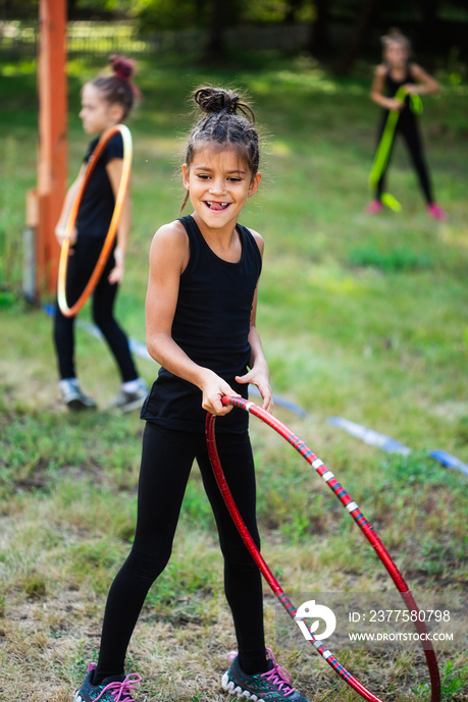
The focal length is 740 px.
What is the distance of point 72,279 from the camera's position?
4.37m

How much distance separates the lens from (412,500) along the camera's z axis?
3747 millimetres

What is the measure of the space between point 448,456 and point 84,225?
2462 mm

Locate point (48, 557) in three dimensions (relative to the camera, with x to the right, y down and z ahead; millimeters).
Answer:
(-760, 848, 3045)

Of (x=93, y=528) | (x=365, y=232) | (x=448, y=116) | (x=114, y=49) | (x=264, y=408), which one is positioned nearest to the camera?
(x=264, y=408)

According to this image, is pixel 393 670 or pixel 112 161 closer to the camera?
pixel 393 670

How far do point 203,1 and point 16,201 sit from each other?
82.3 ft

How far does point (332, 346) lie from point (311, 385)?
2.67 ft

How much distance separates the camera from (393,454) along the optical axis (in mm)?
4128

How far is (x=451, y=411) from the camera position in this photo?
4.88m

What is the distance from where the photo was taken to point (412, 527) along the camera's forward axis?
3536 mm

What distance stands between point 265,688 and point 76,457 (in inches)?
73.8

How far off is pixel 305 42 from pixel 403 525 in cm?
2526

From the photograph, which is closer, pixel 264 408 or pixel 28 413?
pixel 264 408

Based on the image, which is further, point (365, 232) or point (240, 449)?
point (365, 232)

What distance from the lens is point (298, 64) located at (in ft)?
73.3

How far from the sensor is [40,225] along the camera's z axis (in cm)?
616

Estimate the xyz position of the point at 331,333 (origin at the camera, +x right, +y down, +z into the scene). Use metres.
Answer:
(0.80, -0.14, 6.08)

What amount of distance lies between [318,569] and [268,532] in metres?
0.37

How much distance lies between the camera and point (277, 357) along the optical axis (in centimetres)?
551

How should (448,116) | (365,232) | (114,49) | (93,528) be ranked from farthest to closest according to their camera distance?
1. (114,49)
2. (448,116)
3. (365,232)
4. (93,528)

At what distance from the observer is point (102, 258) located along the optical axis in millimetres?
4055

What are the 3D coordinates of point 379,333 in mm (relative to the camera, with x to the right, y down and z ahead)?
(1198, -142, 6110)
